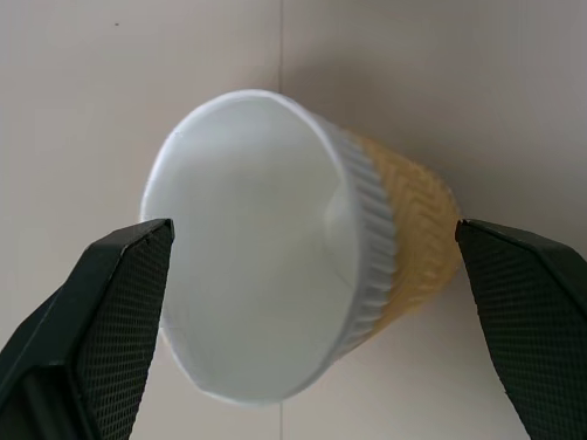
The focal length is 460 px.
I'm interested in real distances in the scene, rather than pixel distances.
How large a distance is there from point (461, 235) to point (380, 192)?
2.2 centimetres

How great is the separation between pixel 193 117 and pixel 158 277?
0.186 ft

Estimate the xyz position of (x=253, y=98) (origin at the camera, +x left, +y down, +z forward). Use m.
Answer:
(0.011, -0.034, 0.128)

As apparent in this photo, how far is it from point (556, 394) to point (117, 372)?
6.7 cm

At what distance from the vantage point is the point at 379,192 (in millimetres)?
116

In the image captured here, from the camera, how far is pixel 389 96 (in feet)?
0.597

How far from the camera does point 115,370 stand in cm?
6.7

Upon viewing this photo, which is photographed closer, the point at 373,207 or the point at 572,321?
the point at 572,321

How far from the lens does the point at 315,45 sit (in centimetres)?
20.0

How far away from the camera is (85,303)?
62 mm

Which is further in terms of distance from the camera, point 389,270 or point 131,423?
point 389,270

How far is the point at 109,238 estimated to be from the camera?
78mm

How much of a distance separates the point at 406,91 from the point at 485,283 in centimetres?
10.4

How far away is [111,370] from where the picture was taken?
0.218 feet

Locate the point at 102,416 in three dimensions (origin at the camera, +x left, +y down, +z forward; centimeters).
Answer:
(2.7, 2.7, 6.4)

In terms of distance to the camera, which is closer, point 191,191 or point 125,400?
point 125,400

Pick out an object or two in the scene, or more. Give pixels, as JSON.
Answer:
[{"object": "paper cup", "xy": [288, 267]}]

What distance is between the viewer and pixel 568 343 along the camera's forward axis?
0.228ft
